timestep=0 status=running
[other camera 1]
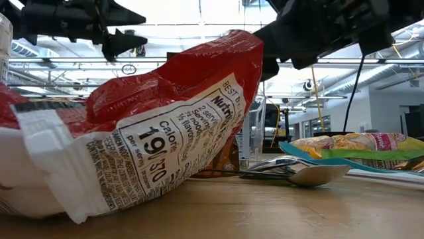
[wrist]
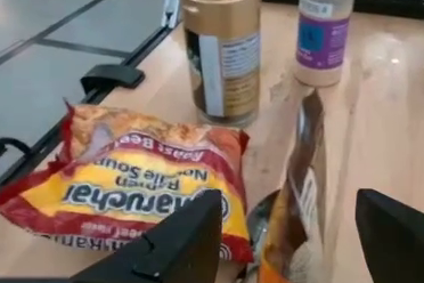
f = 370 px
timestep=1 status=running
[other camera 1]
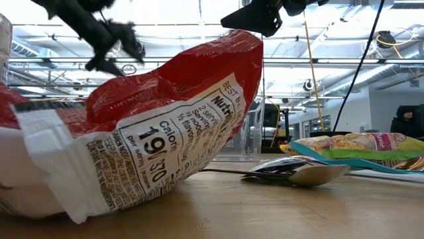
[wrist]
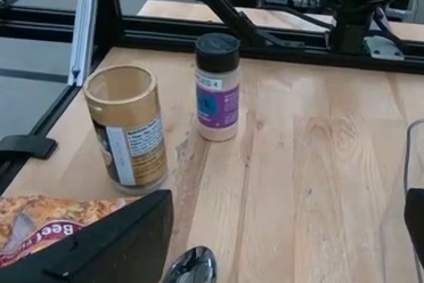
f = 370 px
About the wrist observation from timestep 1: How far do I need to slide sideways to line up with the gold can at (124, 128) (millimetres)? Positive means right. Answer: -115
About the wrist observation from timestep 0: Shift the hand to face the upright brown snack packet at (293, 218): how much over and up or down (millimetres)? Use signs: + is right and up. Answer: (+3, -10)
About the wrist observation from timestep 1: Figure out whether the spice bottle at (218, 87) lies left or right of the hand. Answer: left
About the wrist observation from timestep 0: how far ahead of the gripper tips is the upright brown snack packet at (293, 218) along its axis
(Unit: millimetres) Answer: 7
